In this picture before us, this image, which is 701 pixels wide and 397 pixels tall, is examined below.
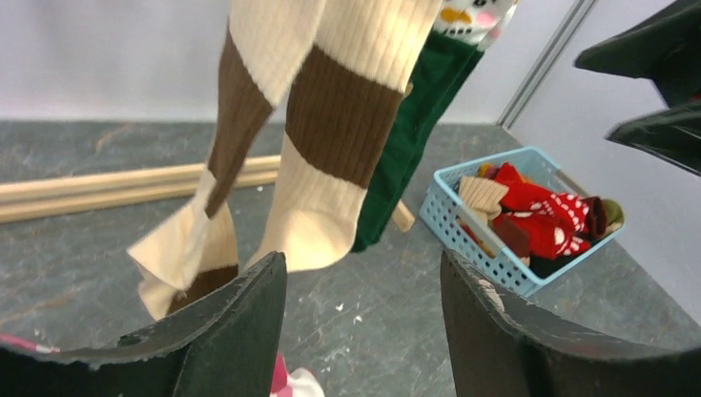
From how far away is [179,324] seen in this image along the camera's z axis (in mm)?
84

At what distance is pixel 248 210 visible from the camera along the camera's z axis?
0.540 meters

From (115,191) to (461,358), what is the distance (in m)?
0.472

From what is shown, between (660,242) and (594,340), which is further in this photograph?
(660,242)

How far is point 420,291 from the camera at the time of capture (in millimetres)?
529

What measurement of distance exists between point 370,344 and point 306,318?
0.077 m

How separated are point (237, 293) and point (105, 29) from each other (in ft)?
1.843

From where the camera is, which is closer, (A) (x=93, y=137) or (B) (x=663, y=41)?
(B) (x=663, y=41)

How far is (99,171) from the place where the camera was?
0.513 metres

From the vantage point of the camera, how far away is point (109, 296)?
0.406 metres

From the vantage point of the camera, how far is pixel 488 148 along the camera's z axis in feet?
2.865

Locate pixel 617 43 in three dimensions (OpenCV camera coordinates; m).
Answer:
(0.201, -0.117, 0.302)

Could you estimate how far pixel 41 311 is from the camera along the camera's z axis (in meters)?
0.378

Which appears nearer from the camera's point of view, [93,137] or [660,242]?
[93,137]

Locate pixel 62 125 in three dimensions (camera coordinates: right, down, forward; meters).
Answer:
(-0.372, -0.094, 0.547)

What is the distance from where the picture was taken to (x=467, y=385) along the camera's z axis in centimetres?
10.6

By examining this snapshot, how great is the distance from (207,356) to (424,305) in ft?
1.540

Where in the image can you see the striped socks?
(339,121)
